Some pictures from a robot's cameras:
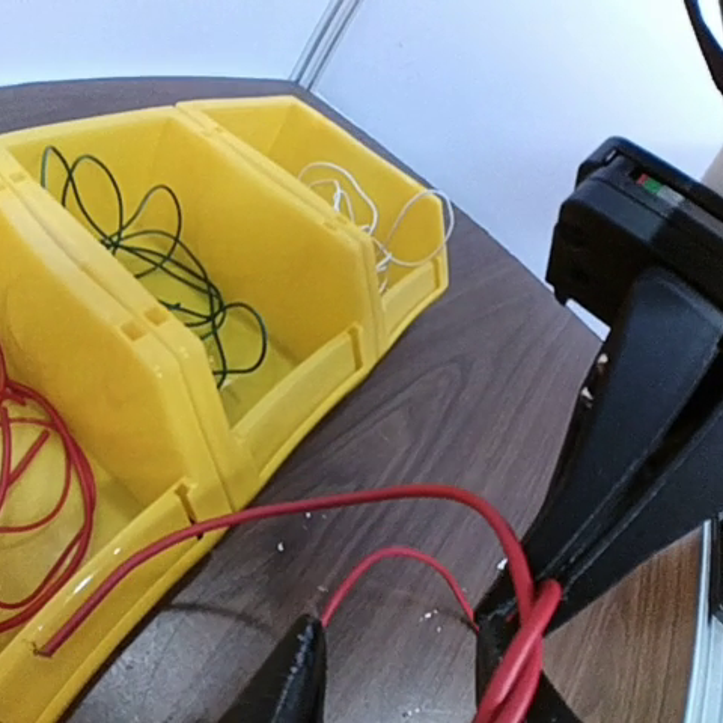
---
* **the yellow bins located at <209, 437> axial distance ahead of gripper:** 68 mm
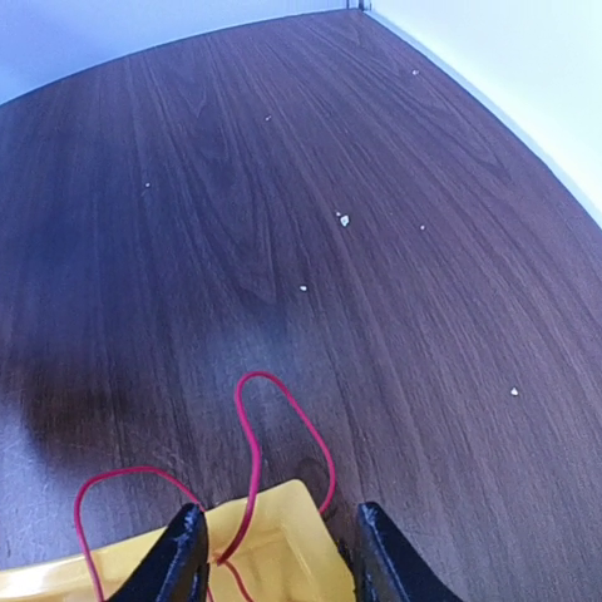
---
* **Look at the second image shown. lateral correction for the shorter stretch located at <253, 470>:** 10 mm to the left
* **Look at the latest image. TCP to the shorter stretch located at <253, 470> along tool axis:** 70 mm
